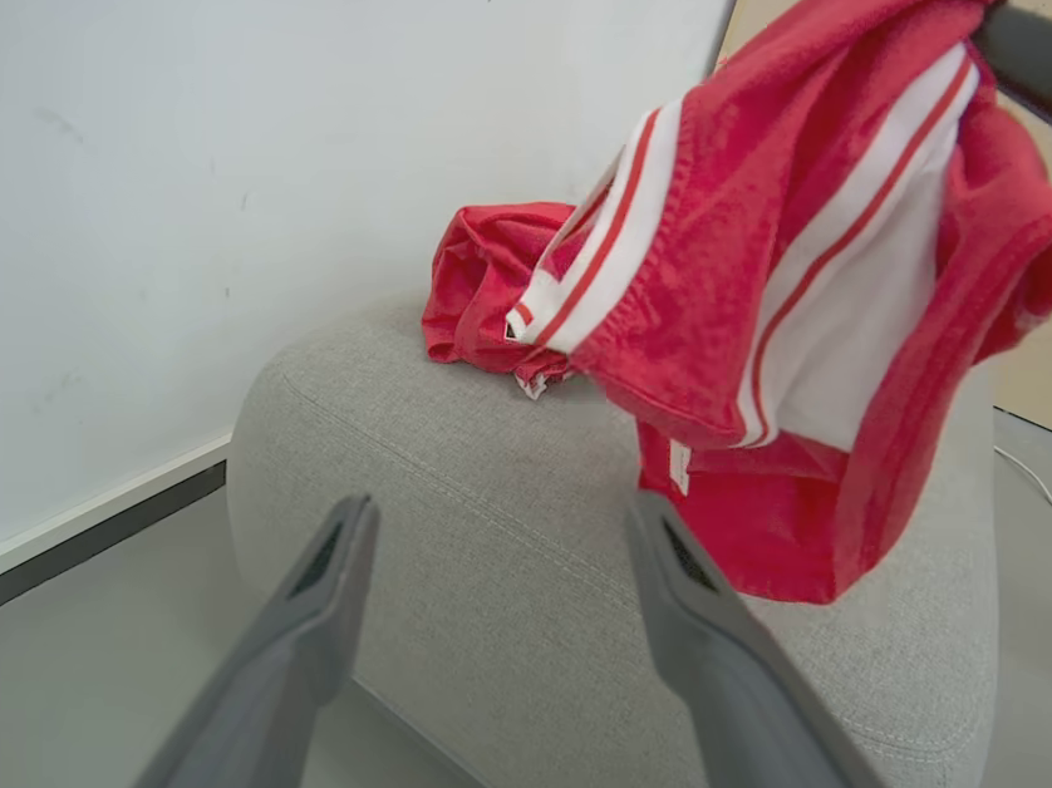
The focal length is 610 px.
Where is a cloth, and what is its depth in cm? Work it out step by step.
Pixel: (493, 242)
Edge pixels: (494, 372), (498, 208)
Apparent span = sqrt((498 - 494)^2 + (372 - 208)^2) = 164 px
Physical span ≈ 10.8 cm
Distance from the camera = focal length * physical span / apparent span = 610 * 10.8 / 164 = 40.2 cm
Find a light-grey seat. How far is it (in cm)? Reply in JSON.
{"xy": [505, 663], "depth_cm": 38.0}
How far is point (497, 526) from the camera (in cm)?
37.7
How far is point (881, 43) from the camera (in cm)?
16.1
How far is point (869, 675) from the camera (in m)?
0.322
